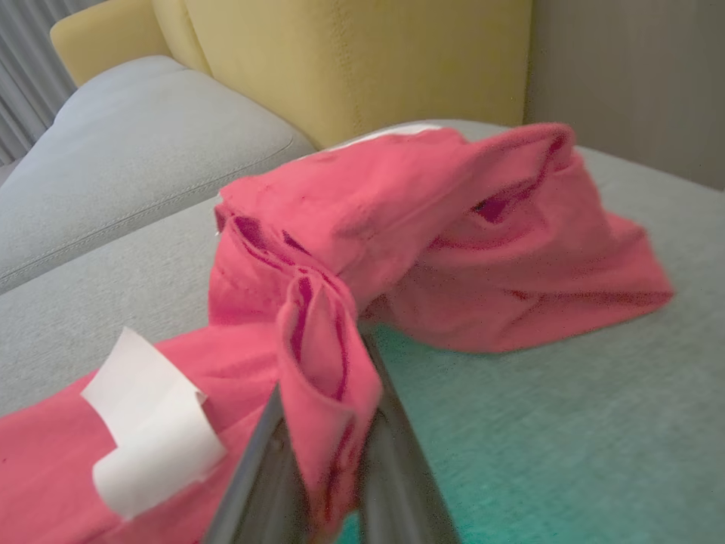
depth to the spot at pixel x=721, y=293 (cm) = 16
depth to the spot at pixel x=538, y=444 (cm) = 12
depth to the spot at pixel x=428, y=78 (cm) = 49
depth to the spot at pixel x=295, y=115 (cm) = 60
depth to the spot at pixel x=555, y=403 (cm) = 13
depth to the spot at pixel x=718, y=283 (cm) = 16
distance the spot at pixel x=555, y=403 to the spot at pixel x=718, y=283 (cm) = 10
